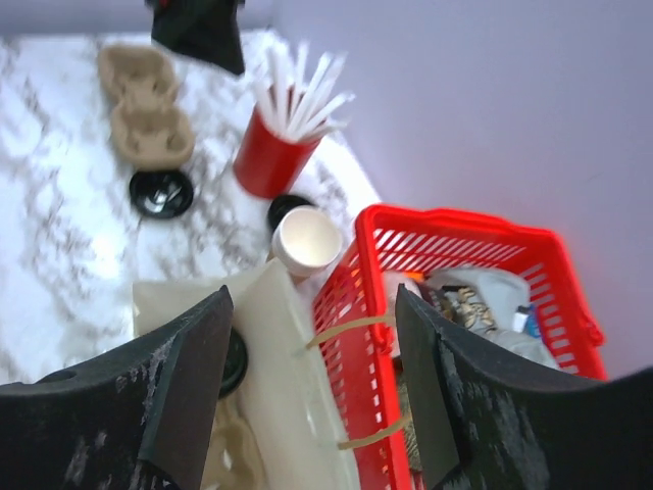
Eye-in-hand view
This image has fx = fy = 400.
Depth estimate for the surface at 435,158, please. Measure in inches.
It's 26.3in away.
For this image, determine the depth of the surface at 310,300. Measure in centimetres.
Its depth is about 62.9cm.
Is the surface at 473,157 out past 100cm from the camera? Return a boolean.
False
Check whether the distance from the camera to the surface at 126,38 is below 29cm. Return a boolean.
False
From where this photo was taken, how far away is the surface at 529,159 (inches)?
The depth is 21.7in.
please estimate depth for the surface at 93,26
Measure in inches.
I'd estimate 26.9in.
